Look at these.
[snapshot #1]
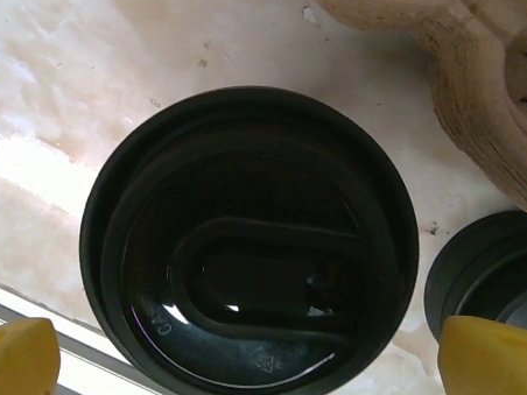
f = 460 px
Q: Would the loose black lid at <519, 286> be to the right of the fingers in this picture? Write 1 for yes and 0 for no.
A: 1
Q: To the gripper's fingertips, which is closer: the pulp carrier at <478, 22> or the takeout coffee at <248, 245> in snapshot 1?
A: The takeout coffee
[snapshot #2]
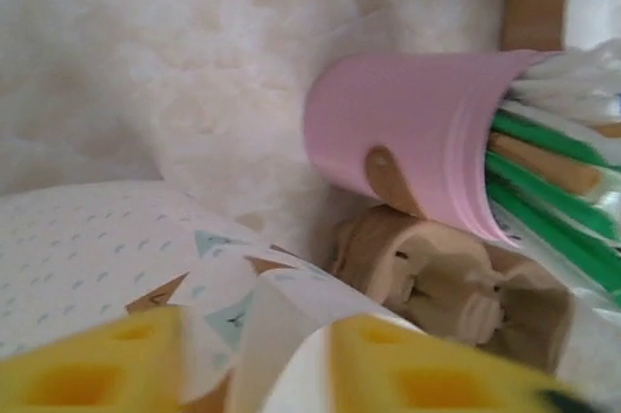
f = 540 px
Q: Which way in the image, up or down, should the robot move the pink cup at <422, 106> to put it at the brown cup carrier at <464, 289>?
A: Down
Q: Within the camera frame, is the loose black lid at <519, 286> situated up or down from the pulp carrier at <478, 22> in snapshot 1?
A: Down
